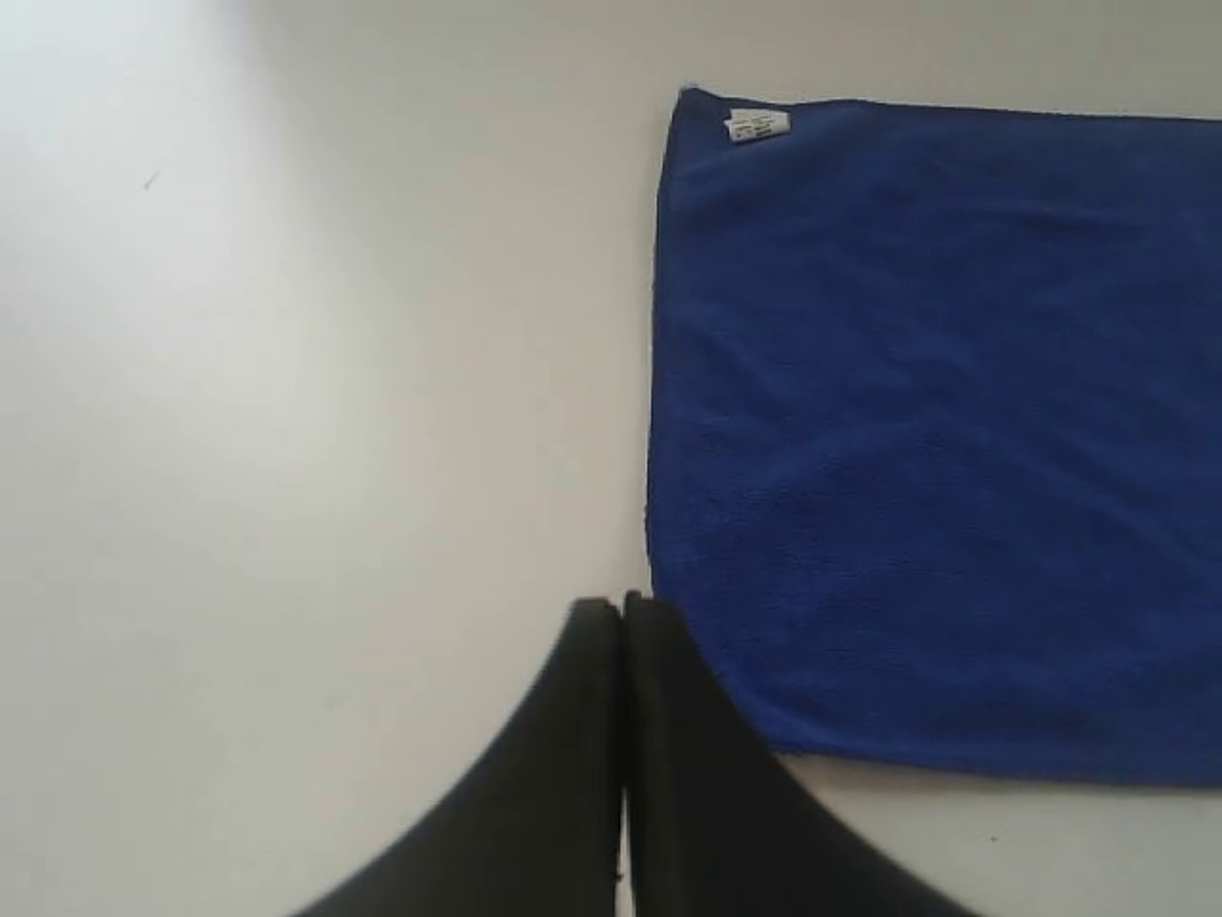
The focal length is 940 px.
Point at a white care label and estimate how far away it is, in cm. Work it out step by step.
Position in the image: (749, 123)
Edge pixels: (726, 126), (789, 126)
Span in the image = 789 - 726 = 63 px
Real span ≈ 2.9 cm
Depth = focal length × real span / span in the image = 940 × 2.9 / 63 = 43.3 cm
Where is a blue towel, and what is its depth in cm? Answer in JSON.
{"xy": [936, 438], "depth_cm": 34.8}
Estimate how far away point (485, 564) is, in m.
0.326
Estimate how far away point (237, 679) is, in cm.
30.3
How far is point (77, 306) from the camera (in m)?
0.400
